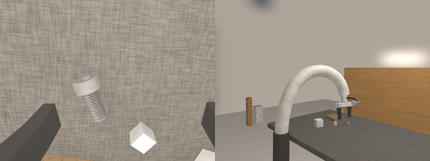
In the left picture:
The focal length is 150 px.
At what distance from the camera does the bolt at (92, 97) appear, in m? Tell me briefly. -> Close to 0.153 m.
Looking at this photo, is the cube at (142, 138) or point (206, 18) farther from where the picture was taken? Tell me briefly. -> Farther: the cube at (142, 138)
what is distance of point (88, 103) to the camera
In m, please. Tell me briefly. -> Estimated at 0.157 m.
Camera-to-point (81, 152) range, in m? Tell me briefly. -> Somewhere near 0.203 m.
Give the 3D distance separating point (84, 49) and the bolt at (92, 97). In m, please. Answer in a sentence. -> It's about 0.047 m.
How far off is point (154, 117) from whoever took this picture, in m? Answer in a sentence. -> That's 0.179 m.
how far away is point (154, 117) from the cube at (142, 138)
In m, please. Answer in a sentence. -> My estimate is 0.030 m.
From where this photo was taken, how far away is point (84, 49), in m? Answer in a sentence. -> The camera is 0.154 m from point (84, 49).
